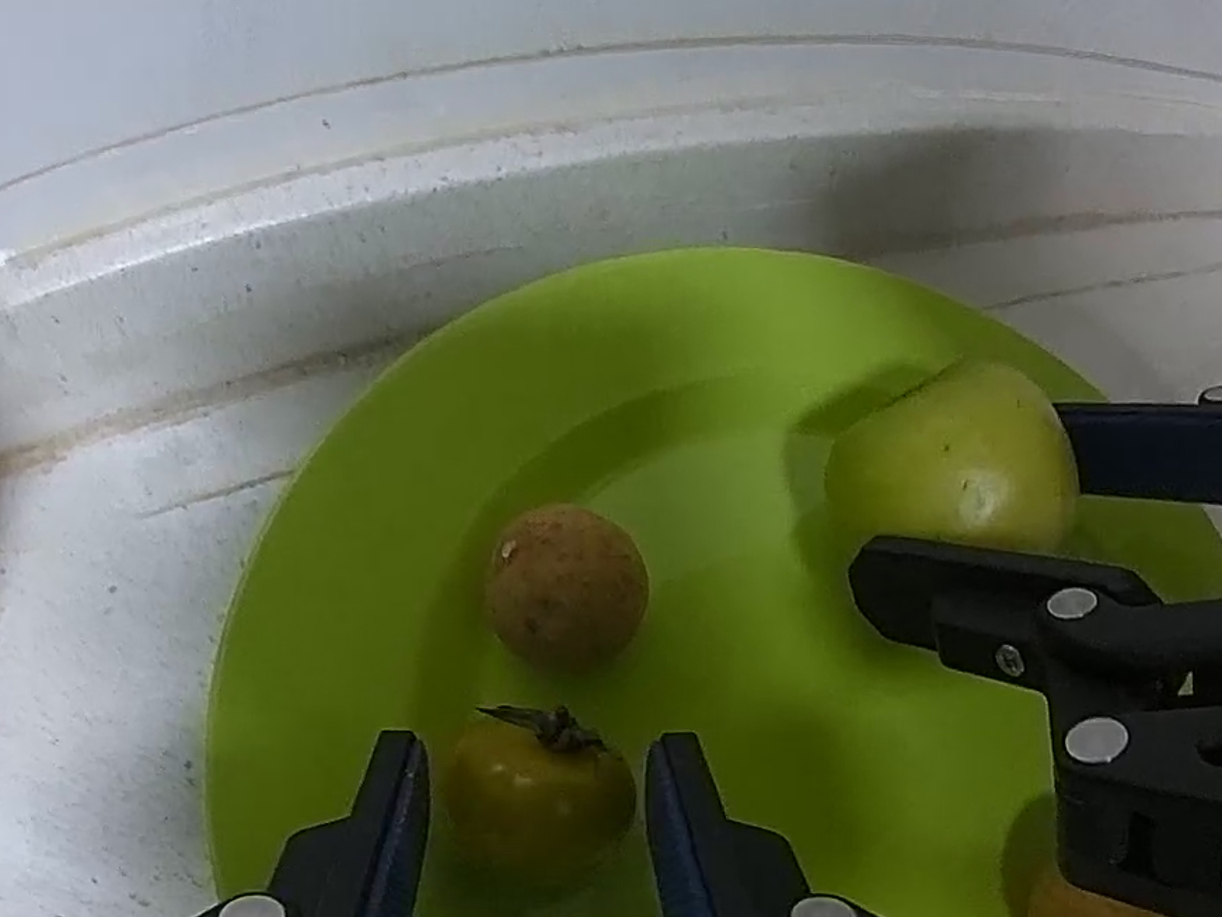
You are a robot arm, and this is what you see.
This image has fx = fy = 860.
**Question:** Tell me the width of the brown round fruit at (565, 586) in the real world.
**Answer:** About 2.7 centimeters

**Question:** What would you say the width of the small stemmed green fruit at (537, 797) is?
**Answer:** About 2.6 centimeters

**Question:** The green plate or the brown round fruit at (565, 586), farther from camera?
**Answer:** The green plate

